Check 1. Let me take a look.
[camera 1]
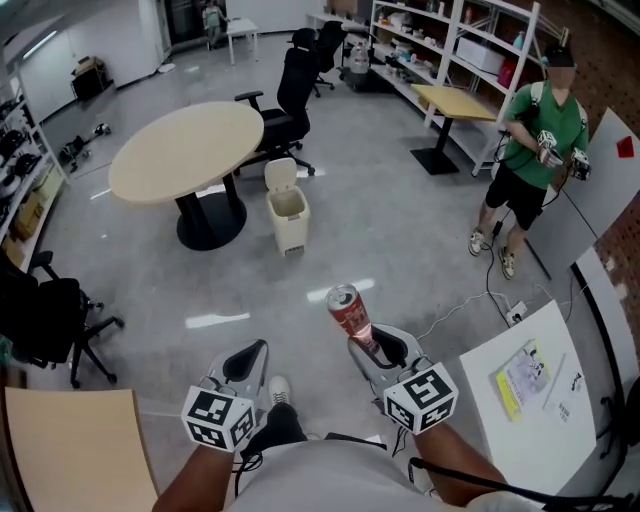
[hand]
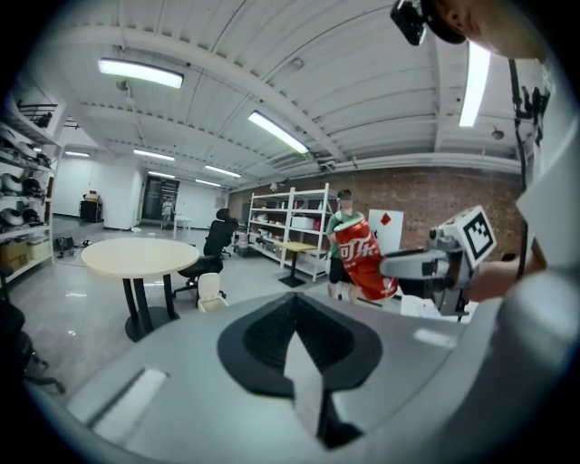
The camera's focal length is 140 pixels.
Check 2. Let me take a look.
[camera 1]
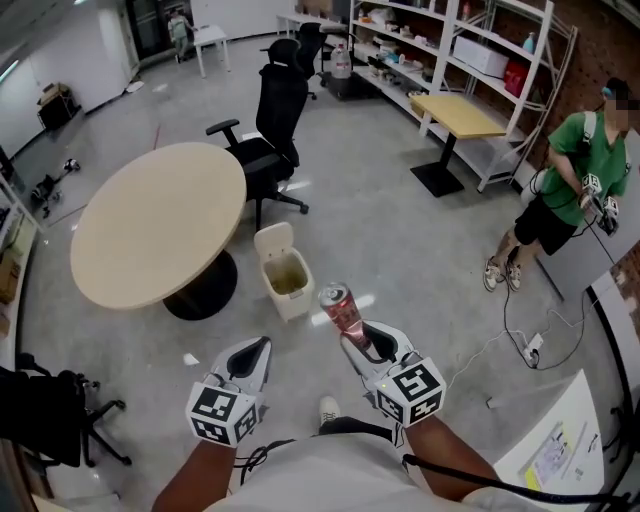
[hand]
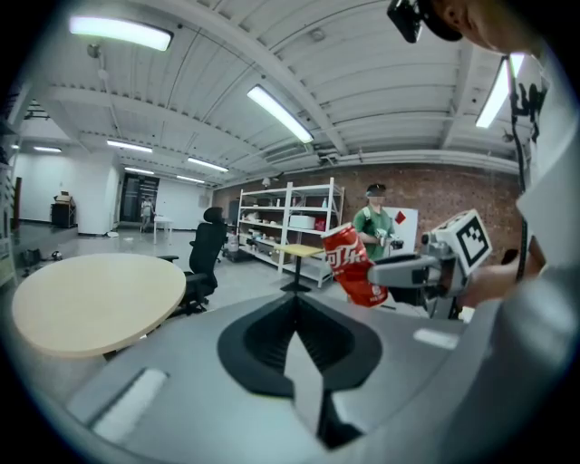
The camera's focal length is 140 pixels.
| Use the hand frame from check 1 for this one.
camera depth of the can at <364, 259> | 0.17 m. |
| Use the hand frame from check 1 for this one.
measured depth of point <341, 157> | 2.65 m. |
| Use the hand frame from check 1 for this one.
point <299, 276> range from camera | 2.66 m. |
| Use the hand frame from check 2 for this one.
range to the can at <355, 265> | 0.17 m. |
